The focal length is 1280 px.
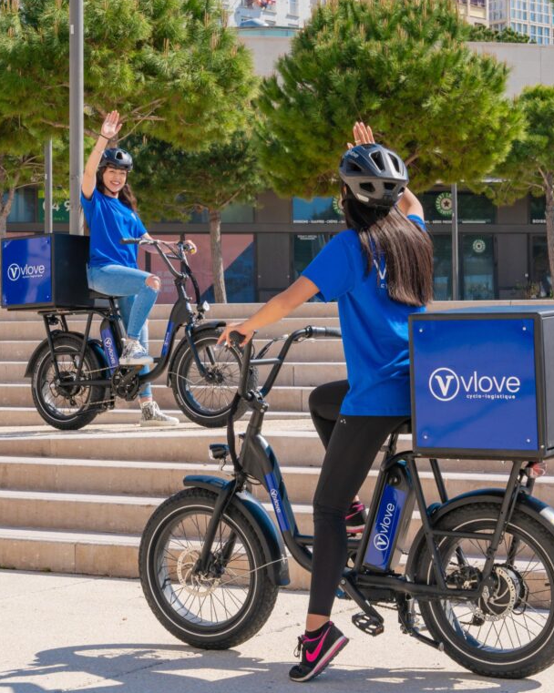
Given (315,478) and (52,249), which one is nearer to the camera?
(315,478)

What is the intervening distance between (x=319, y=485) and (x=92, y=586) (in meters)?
2.29

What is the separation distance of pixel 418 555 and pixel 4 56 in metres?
15.1

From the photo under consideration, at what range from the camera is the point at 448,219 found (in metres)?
40.4

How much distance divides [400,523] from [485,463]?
259 cm

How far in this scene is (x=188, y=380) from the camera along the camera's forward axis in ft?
28.1

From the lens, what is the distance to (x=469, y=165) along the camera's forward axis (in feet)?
80.6

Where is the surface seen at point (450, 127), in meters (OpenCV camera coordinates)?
(3.25, -4.10, 23.88)

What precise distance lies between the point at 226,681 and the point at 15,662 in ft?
3.01

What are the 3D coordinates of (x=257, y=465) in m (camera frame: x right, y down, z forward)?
(-0.08, 0.46, 5.02)

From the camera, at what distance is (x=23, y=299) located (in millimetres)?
8958

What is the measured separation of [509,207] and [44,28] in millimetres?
25350

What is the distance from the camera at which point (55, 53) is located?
18.0m

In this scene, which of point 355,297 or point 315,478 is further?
point 315,478

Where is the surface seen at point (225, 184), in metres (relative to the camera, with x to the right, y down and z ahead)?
(-1.22, -3.84, 30.36)

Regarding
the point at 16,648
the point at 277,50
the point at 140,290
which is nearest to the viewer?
the point at 16,648

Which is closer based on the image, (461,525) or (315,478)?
(461,525)

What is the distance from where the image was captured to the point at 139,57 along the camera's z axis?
17.8m

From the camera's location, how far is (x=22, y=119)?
18.8 m

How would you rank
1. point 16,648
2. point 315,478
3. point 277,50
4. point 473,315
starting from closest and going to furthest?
point 473,315
point 16,648
point 315,478
point 277,50

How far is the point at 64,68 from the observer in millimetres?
18020

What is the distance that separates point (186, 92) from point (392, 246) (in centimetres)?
1413

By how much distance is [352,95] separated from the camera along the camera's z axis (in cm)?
2393
